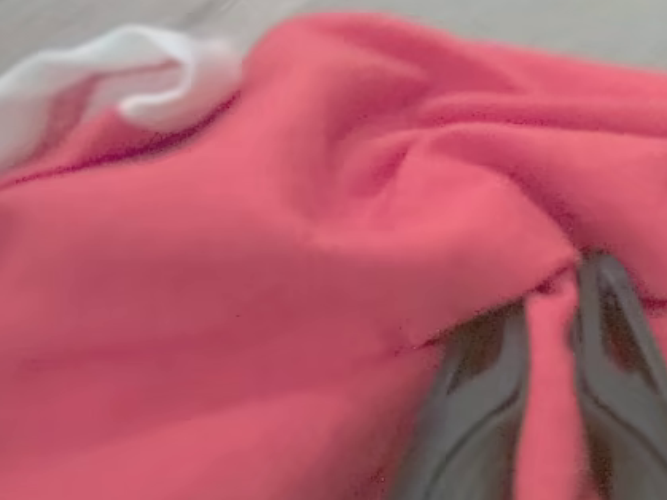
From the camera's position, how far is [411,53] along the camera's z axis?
0.490 feet

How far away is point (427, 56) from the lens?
0.149m

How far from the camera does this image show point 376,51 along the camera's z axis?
14.9 centimetres

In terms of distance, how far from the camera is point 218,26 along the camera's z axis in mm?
955

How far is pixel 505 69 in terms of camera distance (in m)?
0.146

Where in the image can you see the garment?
(198, 355)
